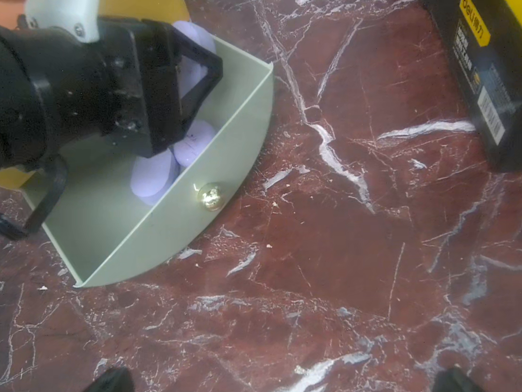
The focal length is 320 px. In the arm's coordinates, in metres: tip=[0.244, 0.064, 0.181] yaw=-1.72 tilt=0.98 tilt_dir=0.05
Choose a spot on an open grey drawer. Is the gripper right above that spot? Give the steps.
Open grey drawer: pixel (148, 237)
Going straight down, the gripper lands at: (342, 384)
Offset right in the picture ≈ -0.134 m
Offset up in the picture ≈ 0.093 m
Picture right, in the arm's axes = (cos(yaw), sin(yaw)) = (cos(-1.72), sin(-1.72)) = (-0.149, -0.989)
Picture up, in the arm's axes = (-sin(yaw), cos(yaw)) = (0.989, -0.149)
Move = offset right * picture right + offset up * picture up = -0.134 * (-0.149, -0.989) + 0.093 * (0.989, -0.149) = (0.112, 0.119) m
New position = tip + move = (0.244, 0.064) + (0.112, 0.119) = (0.356, 0.183) m
Distance to move = sqrt(0.112^2 + 0.119^2) = 0.163 m
Lined up (within 0.02 m)? 0.163 >= 0.02, so no
